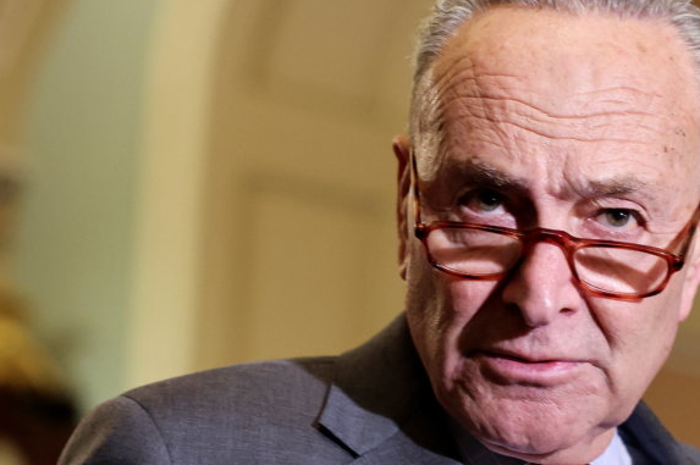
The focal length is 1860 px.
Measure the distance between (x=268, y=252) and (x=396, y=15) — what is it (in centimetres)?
105

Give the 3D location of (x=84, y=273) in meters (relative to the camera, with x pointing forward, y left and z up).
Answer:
(7.36, 1.05, -0.16)

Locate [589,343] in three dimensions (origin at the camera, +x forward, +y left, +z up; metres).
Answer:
(1.54, -0.20, -0.09)

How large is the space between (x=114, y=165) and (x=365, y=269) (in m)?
1.07

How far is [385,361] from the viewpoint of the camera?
5.51 feet

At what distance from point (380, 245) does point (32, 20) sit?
173cm

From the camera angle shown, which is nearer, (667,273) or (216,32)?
(667,273)

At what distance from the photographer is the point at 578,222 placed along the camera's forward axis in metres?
1.54

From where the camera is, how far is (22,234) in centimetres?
785

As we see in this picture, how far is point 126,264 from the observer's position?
7091mm

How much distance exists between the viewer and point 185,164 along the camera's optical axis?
697cm

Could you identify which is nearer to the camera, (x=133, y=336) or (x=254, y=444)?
(x=254, y=444)

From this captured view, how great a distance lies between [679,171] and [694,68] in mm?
104

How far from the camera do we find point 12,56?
771cm

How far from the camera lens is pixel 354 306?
7.19m

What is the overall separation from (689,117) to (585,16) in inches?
5.1

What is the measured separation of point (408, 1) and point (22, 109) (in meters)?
1.80

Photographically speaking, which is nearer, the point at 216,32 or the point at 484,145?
the point at 484,145

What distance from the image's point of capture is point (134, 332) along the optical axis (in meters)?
6.96

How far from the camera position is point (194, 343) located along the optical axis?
6.84 metres

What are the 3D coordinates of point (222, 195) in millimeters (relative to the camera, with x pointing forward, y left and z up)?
(6953, 475, 136)
